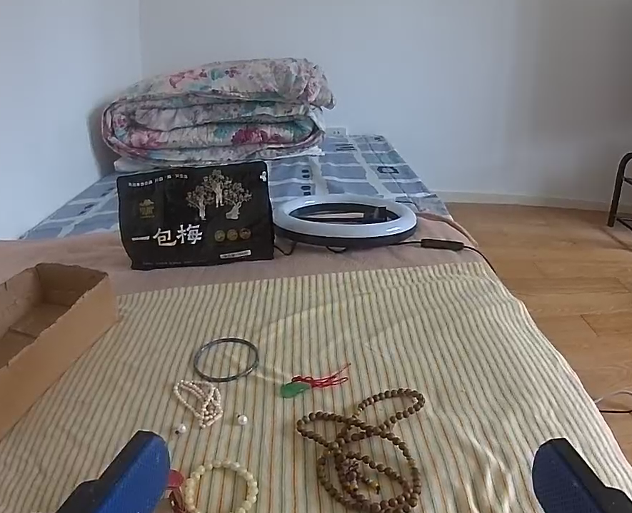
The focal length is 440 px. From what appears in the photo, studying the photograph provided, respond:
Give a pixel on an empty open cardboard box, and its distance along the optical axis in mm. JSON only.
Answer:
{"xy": [12, 343], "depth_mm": 467}

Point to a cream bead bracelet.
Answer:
(219, 493)

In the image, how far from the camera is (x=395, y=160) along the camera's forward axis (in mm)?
1354

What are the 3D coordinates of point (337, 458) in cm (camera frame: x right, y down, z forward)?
(1.5, 15.7, 31.7)

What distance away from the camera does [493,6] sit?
1.575 m

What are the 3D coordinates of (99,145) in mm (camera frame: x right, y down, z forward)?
(-742, -397, 1348)

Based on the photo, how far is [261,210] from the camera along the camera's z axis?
64.2cm

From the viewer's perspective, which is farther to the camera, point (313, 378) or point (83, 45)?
point (83, 45)

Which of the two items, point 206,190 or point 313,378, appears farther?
point 206,190

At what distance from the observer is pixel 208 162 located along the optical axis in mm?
1379

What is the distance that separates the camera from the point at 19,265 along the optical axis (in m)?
0.696

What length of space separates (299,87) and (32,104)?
0.769 m

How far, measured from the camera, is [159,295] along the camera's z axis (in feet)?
1.866

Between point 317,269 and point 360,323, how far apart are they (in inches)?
6.18

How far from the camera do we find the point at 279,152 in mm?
1381

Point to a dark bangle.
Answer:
(226, 359)

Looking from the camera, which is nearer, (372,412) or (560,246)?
(372,412)

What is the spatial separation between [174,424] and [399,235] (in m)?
0.469

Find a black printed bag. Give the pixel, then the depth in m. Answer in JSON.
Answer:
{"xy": [194, 225], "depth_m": 0.643}

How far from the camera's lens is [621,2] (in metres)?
1.491

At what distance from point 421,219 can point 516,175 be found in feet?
4.470

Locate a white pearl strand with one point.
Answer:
[199, 402]

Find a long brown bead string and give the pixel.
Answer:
[369, 454]
